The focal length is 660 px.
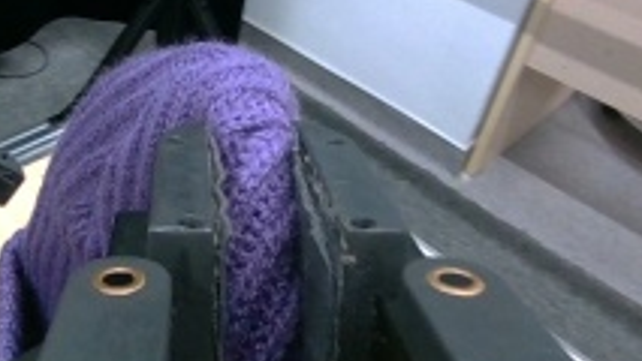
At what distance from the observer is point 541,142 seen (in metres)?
1.808

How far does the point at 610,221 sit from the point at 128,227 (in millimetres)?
1675

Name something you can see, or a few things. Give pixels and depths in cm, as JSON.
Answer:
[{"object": "hat", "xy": [221, 103], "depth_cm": 11.8}]

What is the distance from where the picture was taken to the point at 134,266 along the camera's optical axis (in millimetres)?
70

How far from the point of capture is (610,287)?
1473 millimetres

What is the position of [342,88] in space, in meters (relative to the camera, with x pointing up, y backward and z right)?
(0.244, -1.761, 0.048)

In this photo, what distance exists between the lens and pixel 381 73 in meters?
1.670

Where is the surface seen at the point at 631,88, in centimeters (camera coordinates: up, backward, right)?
(17.8, -135.7, 57.3)

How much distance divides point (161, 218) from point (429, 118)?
5.240ft

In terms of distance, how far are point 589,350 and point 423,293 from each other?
138.9 centimetres

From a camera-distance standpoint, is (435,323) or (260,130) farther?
(260,130)

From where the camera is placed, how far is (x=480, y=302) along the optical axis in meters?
0.071

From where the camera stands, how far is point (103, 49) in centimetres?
180.0

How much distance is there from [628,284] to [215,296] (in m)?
1.557

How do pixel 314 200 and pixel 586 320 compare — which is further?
pixel 586 320

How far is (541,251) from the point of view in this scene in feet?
4.964

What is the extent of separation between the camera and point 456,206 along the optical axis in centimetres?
157.1

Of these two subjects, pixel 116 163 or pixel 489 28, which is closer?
pixel 116 163
